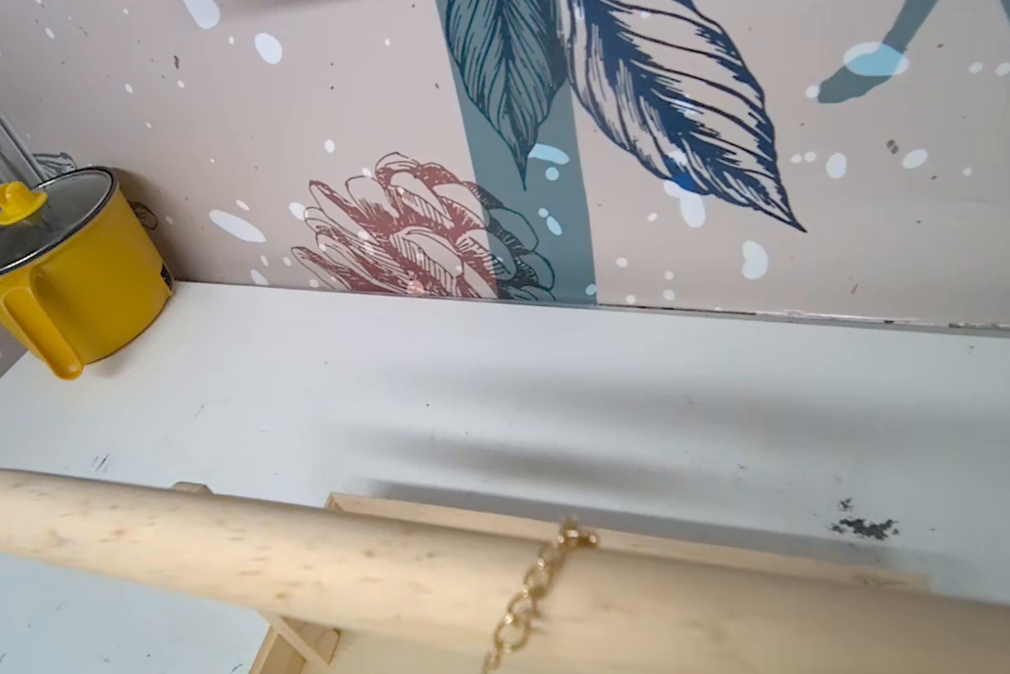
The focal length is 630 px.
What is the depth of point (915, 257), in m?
0.401
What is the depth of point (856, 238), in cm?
40.9
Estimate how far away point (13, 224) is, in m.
0.591
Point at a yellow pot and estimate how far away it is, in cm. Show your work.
Pixel: (60, 265)
Opposite edges: (8, 329), (124, 198)
Span in the image = √((124 - 8)² + (329 - 198)²) = 175 px
Physical span ≈ 15.4 cm
Distance from the camera = focal length × physical span / span in the image = 630 × 15.4 / 175 = 55.4 cm
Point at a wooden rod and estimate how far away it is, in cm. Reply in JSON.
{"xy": [744, 642], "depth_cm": 8.6}
